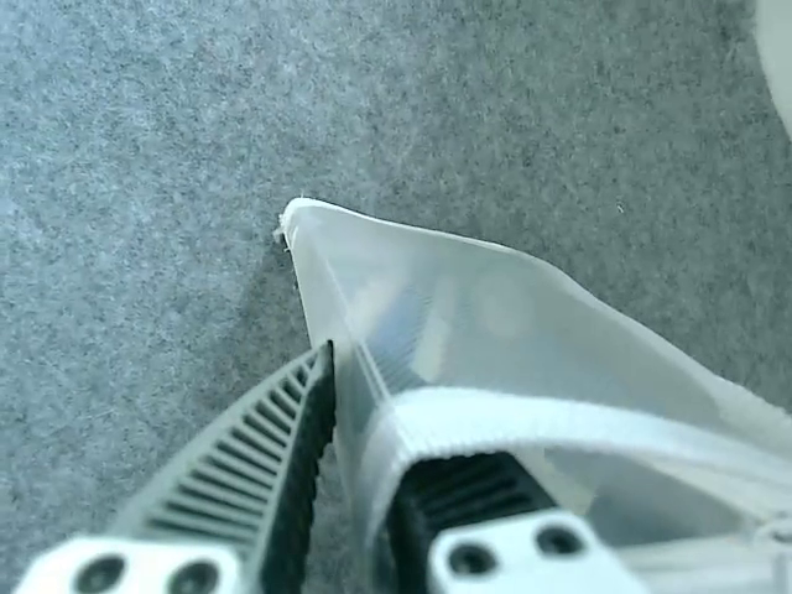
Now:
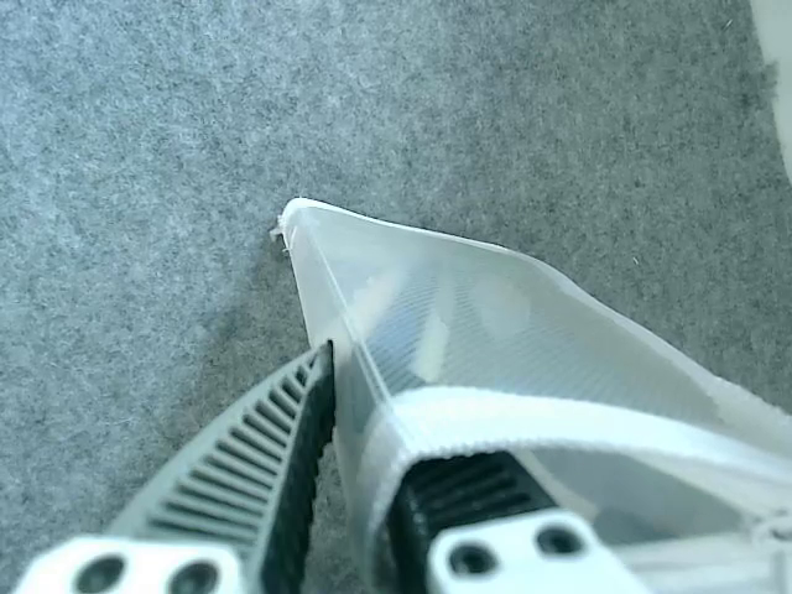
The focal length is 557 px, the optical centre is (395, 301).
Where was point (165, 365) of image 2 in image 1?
[142, 354]
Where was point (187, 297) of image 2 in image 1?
[157, 283]
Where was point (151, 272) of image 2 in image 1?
[118, 261]
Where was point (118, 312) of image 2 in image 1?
[88, 304]
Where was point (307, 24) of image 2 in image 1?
out of view
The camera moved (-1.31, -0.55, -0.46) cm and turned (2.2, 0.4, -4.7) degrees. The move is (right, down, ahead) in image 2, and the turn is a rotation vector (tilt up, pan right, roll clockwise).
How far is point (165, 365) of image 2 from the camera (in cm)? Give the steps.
Same point in image 1: (142, 354)
Lens distortion: small
Corrected for the turn = (142, 354) rotated by (-2.2, -0.4, 4.7) degrees = (132, 355)
Disparity in x = 132 - 165 = -33 px
Pixels from centre = 132 - 395 = -263 px
Depth = (focal length * move right - pixels from centre * move ahead) / disparity = (557 * (-1.31) - (-263) * (-0.46)) / (-33) = (-729.67 - 120.98) / (-33) = -850.65 / (-33) = 25.8 cm
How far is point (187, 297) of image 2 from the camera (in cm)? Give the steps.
Same point in image 1: (157, 283)
Lens distortion: small
Corrected for the turn = (157, 283) rotated by (-2.2, -0.4, 4.7) degrees = (154, 285)
Disparity in x = 154 - 187 = -33 px
Pixels from centre = 154 - 395 = -241 px
Depth = (focal length * move right - pixels from centre * move ahead) / disparity = (557 * (-1.31) - (-241) * (-0.46)) / (-33) = (-729.67 - 110.86) / (-33) = -840.53 / (-33) = 25.5 cm
